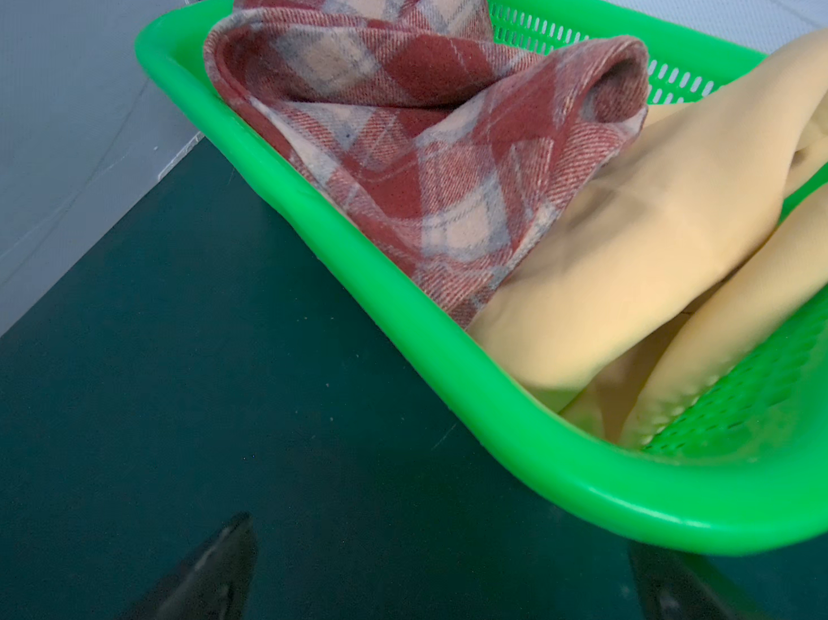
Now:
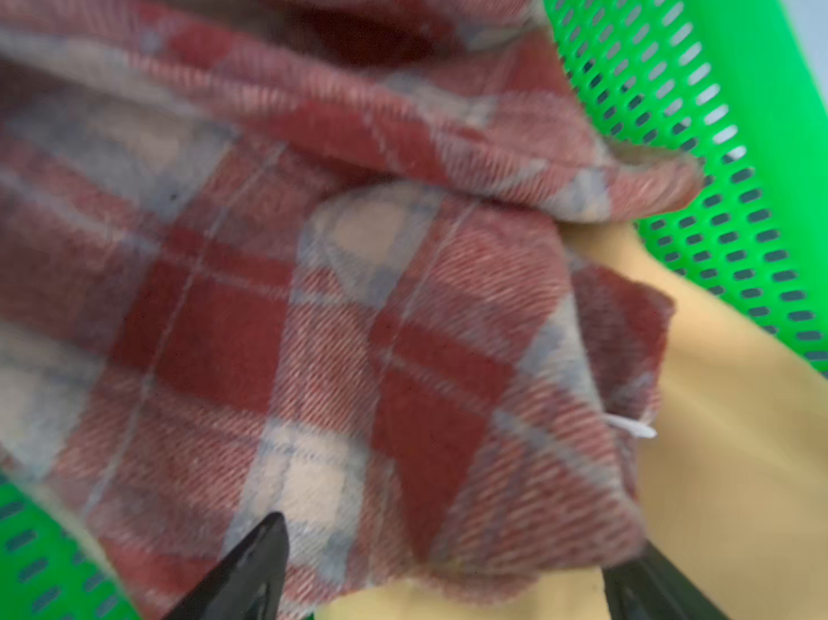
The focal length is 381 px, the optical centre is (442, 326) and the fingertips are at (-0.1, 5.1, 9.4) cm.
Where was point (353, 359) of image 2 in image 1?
[465, 157]
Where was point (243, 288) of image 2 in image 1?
[387, 176]
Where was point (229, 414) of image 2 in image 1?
[400, 224]
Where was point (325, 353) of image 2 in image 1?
[448, 167]
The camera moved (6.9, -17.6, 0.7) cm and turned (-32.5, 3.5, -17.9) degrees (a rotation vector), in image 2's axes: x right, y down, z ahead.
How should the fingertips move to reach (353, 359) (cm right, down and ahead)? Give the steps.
In image 1: (465, 157)
Lens distortion: small
With the camera's turn undone = (465, 157) rotated by (32.5, -3.5, 17.9) degrees = (578, -210)
Parallax in y = -210 - 359 = -569 px
Pixels from centre = -210 - 326 = -536 px
Depth = (focal length × move down - pixels from centre × move ahead) / parallax = (381 × (-17.6) - (-536) × 0.7) / (-569) = (-6705.6 - (-375.2)) / (-569) = -6330.4 / (-569) = 11.1 cm
Right of the camera = (x - centre x) × depth / focal length = (353 - 442) × 11.1 / 381 = -2.6 cm
Down from the camera = (y - centre y) × depth / focal length = (359 - 326) × 11.1 / 381 = 1.0 cm
Offset = (right, down, depth) - fingertips = (-2.6, 1.0, 11.1) - (-0.1, 5.1, 9.4) = (-2.5, -4.1, 1.7) cm
Is that point where the fingertips would close? no
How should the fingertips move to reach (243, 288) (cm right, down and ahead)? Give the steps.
In image 1: (387, 176)
Lens distortion: small
With the camera's turn undone = (387, 176) rotated by (32.5, -3.5, 17.9) degrees = (450, -223)
Parallax in y = -223 - 288 = -511 px
Pixels from centre = -223 - 326 = -549 px
Depth = (focal length × move down - pixels from centre × move ahead) / parallax = (381 × (-17.6) - (-549) × 0.7) / (-511) = (-6705.6 - (-384.3)) / (-511) = -6321.3 / (-511) = 12.4 cm
Right of the camera = (x - centre x) × depth / focal length = (243 - 442) × 12.4 / 381 = -6.5 cm
Down from the camera = (y - centre y) × depth / focal length = (288 - 326) × 12.4 / 381 = -1.2 cm
Offset = (right, down, depth) - fingertips = (-6.5, -1.2, 12.4) - (-0.1, 5.1, 9.4) = (-6.4, -6.3, 3.0) cm
Is that point where the fingertips would close? no
